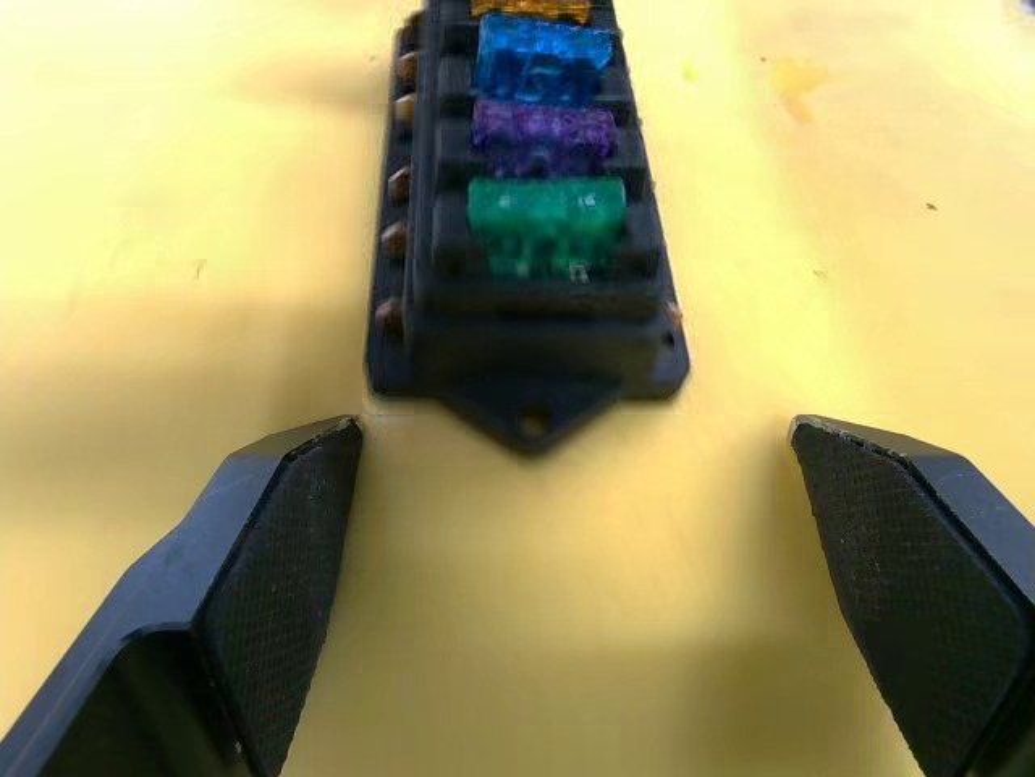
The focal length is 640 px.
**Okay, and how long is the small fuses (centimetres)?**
2.1 centimeters.

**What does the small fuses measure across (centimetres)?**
1.4 centimeters or so.

